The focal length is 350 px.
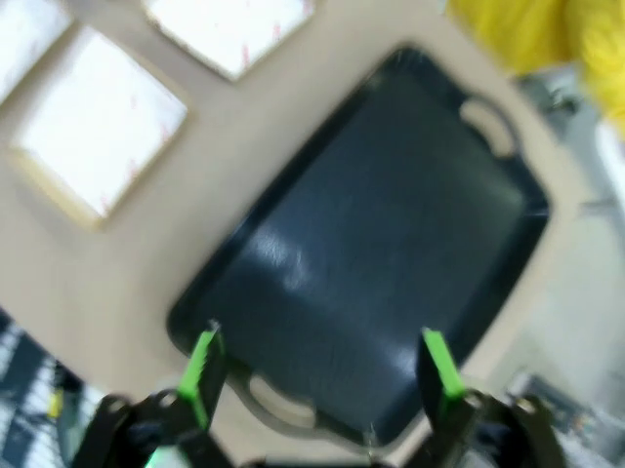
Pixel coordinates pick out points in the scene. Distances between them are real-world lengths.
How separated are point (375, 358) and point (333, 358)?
4.7 cm

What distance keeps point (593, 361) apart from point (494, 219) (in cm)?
176.3

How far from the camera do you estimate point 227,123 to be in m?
0.308

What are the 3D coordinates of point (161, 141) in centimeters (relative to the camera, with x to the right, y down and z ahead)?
(-13.9, -9.2, 29.5)

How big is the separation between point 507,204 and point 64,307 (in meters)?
0.502

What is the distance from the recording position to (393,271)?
35.3 centimetres

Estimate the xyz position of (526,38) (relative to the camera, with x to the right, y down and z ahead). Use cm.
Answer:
(34.9, -33.4, 43.7)

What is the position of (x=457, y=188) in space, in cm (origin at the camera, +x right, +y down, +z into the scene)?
(15.9, -5.9, 36.7)

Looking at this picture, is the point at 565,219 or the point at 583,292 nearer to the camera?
the point at 565,219

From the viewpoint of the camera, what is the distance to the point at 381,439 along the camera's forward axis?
1.163 feet

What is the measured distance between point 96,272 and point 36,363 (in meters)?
0.269

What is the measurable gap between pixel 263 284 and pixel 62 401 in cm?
36.6

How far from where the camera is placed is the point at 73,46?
0.262 metres

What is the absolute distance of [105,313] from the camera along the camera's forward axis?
29.2cm

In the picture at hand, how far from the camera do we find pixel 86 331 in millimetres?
287

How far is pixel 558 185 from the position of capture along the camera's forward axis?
1.372ft

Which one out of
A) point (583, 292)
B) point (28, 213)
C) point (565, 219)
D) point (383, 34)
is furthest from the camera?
point (583, 292)

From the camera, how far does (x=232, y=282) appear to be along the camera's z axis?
0.315 m

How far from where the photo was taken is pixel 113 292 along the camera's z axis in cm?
29.3

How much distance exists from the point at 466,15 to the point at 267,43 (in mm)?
418

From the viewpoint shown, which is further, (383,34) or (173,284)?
(383,34)

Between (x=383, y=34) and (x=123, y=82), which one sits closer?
(x=123, y=82)

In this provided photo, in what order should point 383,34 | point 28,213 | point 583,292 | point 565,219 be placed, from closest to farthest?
point 28,213 < point 383,34 < point 565,219 < point 583,292
